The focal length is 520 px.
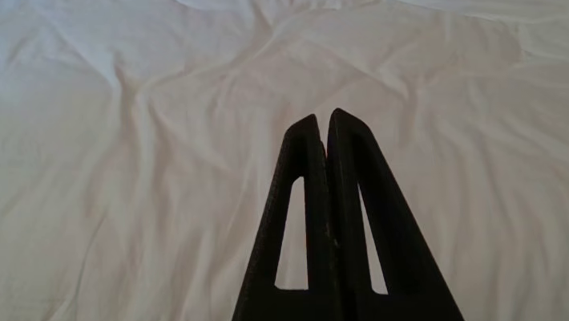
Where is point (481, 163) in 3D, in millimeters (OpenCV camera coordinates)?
(179, 2, 475)

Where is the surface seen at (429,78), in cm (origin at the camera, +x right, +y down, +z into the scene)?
(15.9, -9.1, 57.3)

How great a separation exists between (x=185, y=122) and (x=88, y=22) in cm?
26.1

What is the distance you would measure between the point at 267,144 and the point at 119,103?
0.565 ft

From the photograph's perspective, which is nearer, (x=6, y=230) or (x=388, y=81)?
(x=6, y=230)

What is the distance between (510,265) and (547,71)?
282mm

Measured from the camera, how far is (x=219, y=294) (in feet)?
1.320

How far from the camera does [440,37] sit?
0.637m

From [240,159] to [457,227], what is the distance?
200mm

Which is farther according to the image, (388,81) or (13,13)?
(13,13)

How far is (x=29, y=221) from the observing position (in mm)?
440

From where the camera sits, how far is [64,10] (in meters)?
0.697

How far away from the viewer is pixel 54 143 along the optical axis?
506mm

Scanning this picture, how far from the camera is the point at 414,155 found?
0.483 meters

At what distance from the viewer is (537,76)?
0.573 metres

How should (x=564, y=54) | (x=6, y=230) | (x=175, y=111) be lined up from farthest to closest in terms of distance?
(x=564, y=54)
(x=175, y=111)
(x=6, y=230)

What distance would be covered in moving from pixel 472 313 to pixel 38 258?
0.342 m

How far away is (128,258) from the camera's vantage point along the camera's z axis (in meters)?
0.418

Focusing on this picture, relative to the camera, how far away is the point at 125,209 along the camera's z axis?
44.5 centimetres

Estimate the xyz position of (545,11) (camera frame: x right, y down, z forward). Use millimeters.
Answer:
(339, -194, 671)

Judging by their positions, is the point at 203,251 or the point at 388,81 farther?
the point at 388,81

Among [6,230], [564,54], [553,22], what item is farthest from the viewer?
[553,22]

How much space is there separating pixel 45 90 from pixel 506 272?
49.5 cm
